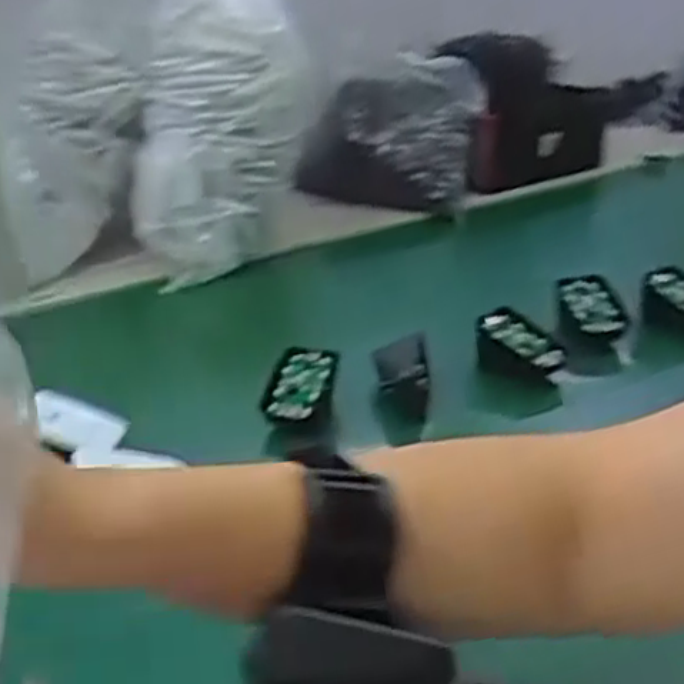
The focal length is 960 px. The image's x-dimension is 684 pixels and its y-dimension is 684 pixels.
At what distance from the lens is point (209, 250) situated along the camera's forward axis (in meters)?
0.911

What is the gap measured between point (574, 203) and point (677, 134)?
0.206 meters

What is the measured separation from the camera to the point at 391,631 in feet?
1.063

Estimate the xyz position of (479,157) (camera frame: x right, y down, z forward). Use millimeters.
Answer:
(141, -190, 1046)

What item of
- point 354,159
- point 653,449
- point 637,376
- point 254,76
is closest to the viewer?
point 653,449

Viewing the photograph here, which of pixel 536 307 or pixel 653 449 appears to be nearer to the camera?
pixel 653 449

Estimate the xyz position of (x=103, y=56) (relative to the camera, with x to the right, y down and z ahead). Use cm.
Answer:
(-22.6, -26.8, 91.4)

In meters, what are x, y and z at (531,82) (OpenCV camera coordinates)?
(0.199, -0.273, 1.078)

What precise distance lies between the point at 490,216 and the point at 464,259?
6.6 centimetres

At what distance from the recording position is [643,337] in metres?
0.756

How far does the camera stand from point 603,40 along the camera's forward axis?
125.7 cm

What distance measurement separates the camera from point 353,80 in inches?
42.94

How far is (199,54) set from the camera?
2.820 feet

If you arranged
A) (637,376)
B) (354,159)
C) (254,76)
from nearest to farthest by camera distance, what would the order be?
(637,376) < (254,76) < (354,159)

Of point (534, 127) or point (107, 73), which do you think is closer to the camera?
point (107, 73)

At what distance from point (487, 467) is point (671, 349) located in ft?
1.436

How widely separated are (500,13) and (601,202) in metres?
0.240

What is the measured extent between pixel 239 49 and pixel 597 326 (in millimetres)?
388

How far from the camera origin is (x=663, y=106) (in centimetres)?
136.1

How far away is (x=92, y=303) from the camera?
0.856 m

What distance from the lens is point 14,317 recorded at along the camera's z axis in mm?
821

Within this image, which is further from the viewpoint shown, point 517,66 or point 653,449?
point 517,66
